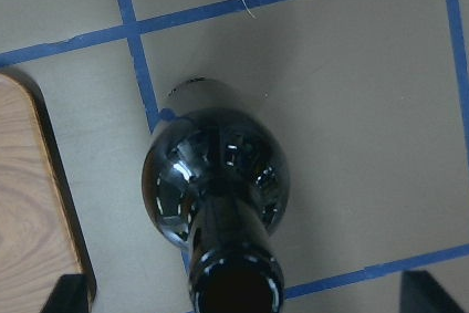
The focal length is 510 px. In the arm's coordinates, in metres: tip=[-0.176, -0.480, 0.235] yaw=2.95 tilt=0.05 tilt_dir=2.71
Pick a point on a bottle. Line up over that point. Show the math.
Bottle: at (214, 176)
Spot straight below the gripper: (240, 285)
Error right in the picture ≈ -0.004 m
Error up in the picture ≈ 0.019 m
Picture right, in the arm's axes = (cos(yaw), sin(yaw)) = (cos(2.95), sin(2.95)) = (-0.982, 0.190)
Picture up, in the arm's axes = (-sin(yaw), cos(yaw)) = (-0.190, -0.982)
Move = error right * picture right + error up * picture up = -0.004 * (-0.982, 0.190) + 0.019 * (-0.190, -0.982) = (0.000, -0.019) m
Goal = tip + move = (-0.176, -0.480) + (0.000, -0.019) = (-0.176, -0.499) m
Length of the move = sqrt(0.000^2 + (-0.019)^2) = 0.019 m
Lined up already (within 0.02 m)? 0.019 < 0.02, so yes
